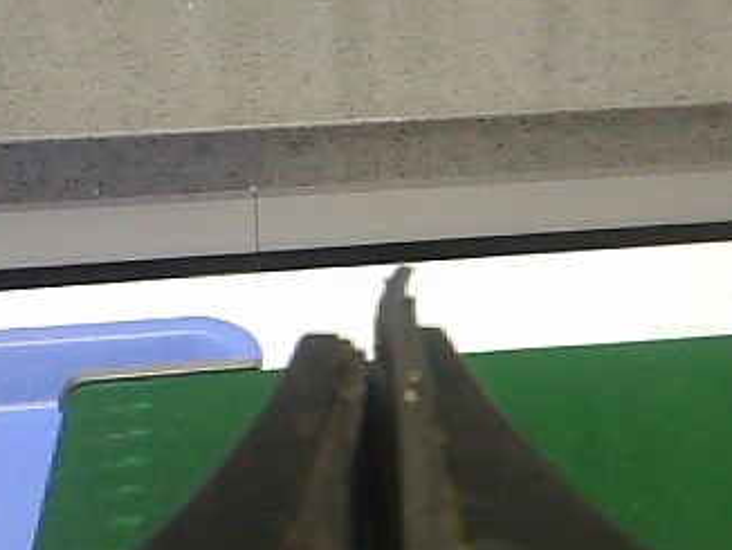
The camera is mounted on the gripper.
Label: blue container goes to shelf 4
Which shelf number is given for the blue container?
Shelf 4
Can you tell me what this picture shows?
Dark gripper fingers point over a green surface beside a blue object with a raised rim, with a white strip and a speckled grey surface beyond.
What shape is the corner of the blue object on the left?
Rounded
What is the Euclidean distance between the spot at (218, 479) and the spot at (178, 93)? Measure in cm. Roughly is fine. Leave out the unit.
55
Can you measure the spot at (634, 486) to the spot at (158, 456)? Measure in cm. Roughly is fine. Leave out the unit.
17
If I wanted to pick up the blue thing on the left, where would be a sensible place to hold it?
By its exposed rim
